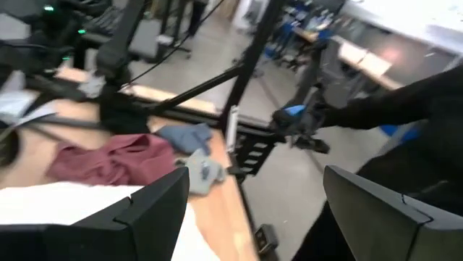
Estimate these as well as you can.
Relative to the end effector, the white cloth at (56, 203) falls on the left.
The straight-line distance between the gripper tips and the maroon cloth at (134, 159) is 43cm.
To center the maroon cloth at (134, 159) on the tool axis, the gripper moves 22cm left and 16cm down.
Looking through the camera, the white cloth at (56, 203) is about 34cm away.
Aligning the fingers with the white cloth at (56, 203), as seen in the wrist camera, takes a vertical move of 16cm down.
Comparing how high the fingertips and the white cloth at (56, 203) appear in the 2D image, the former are higher.
